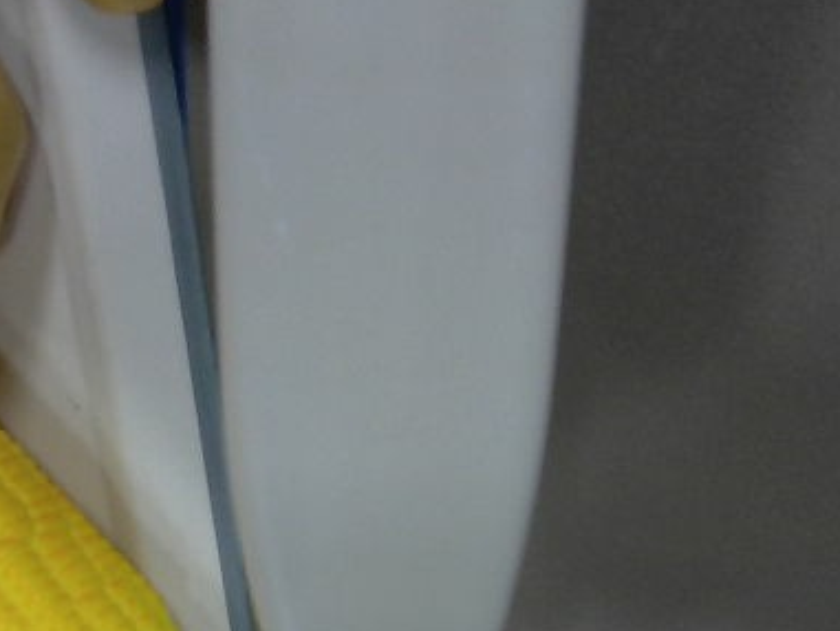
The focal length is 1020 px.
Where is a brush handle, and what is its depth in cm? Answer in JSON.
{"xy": [393, 78], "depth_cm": 8.8}
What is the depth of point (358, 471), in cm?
10.0
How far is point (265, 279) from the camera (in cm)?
9.5
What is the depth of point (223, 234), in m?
0.097
